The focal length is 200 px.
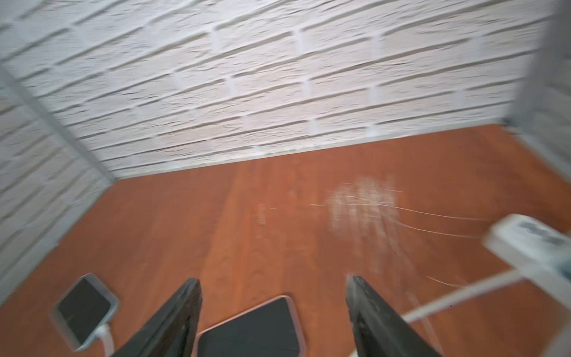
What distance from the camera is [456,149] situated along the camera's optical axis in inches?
16.10

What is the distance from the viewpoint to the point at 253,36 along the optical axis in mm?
414

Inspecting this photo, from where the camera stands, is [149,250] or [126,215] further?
[126,215]

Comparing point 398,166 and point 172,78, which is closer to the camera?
point 398,166

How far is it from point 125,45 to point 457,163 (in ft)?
2.46

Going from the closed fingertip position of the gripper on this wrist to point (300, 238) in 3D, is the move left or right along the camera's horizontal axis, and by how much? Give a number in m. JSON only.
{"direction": "right", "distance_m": 0.044}

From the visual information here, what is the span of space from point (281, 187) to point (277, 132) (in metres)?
0.15

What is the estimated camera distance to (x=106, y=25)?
1.457 feet

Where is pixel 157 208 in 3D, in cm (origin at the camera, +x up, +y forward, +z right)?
(-8.8, 57.5, -34.2)

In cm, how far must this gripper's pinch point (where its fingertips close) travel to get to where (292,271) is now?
25.4

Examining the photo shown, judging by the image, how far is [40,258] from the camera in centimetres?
57.0

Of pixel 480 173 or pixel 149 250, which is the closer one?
pixel 480 173

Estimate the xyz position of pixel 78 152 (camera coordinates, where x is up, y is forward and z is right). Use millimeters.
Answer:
(74, 677, -673)

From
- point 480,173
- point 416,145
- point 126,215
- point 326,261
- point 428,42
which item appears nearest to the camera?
point 326,261

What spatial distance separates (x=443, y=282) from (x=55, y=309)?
2.337 feet

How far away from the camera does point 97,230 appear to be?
585mm

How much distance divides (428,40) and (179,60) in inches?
20.63

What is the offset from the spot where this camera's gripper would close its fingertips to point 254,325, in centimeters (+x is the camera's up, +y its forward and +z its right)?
(-15.1, 19.4, -3.3)

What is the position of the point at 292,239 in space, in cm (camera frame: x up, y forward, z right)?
(-11.1, 37.0, 3.0)

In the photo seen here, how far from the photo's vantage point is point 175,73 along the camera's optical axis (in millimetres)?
487

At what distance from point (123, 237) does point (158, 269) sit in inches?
7.65

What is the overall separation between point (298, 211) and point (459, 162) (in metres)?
0.32

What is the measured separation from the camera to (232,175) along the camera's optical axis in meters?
0.58

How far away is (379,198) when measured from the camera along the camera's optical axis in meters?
0.38

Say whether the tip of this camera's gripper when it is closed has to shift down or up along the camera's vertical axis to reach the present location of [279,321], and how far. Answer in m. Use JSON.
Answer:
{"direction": "down", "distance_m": 0.141}

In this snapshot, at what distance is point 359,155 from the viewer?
48.3 cm

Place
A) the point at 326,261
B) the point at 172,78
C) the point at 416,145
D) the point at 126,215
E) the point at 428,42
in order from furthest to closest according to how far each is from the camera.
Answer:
the point at 126,215 → the point at 172,78 → the point at 416,145 → the point at 428,42 → the point at 326,261
